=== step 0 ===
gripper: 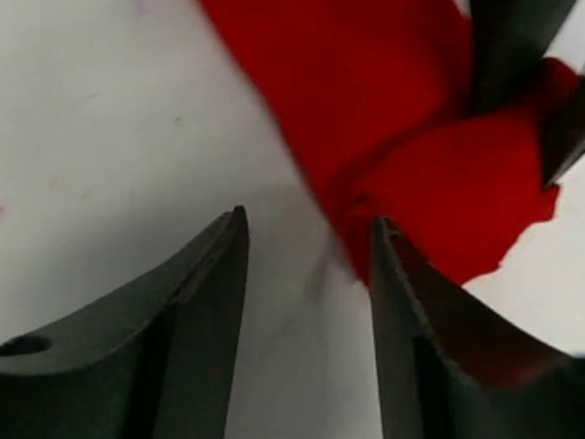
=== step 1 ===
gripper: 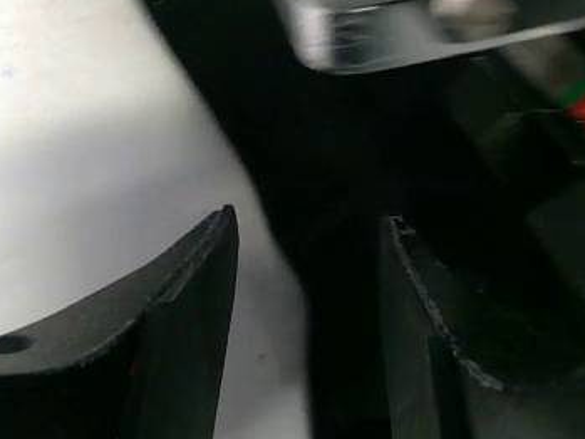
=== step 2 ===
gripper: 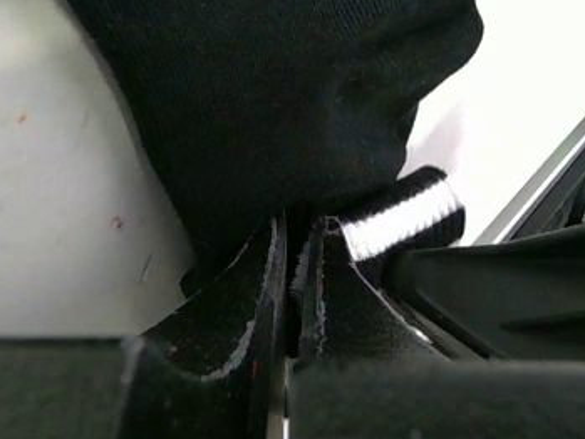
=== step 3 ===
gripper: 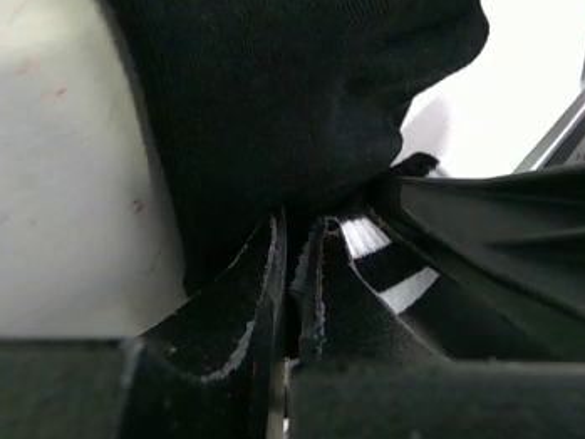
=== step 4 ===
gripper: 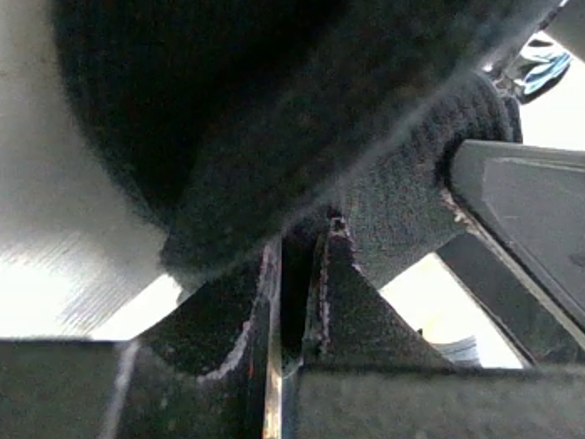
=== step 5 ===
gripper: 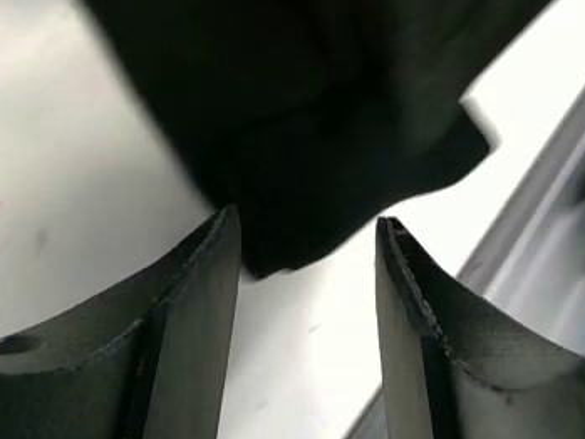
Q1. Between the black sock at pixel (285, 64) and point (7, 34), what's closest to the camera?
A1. Point (7, 34).

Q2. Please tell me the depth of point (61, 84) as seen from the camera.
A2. 175 millimeters.

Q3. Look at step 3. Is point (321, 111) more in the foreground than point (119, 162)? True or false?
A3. False.

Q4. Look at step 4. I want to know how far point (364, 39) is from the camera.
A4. 98 millimeters.

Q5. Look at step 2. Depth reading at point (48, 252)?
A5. 111 millimeters.

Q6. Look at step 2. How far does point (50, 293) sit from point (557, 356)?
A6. 103 millimeters.

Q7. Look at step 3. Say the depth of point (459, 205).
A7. 165 millimeters.

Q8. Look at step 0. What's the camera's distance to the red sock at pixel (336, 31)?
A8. 174 millimeters.

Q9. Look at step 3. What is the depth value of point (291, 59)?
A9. 126 millimeters.

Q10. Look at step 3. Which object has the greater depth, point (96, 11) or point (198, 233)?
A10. Point (198, 233).

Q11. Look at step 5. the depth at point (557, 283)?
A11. 290 millimeters.

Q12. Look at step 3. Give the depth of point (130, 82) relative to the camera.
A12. 104 millimeters.

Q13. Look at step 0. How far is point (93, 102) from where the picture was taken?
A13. 152 millimeters.

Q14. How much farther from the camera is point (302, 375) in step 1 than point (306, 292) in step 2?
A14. 79 millimeters.

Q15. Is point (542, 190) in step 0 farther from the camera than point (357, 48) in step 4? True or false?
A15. True.

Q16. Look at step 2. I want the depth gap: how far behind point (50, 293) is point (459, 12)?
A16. 46 millimeters.

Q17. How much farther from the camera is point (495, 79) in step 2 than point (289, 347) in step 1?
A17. 57 millimeters.

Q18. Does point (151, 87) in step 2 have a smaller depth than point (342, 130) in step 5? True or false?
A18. True.

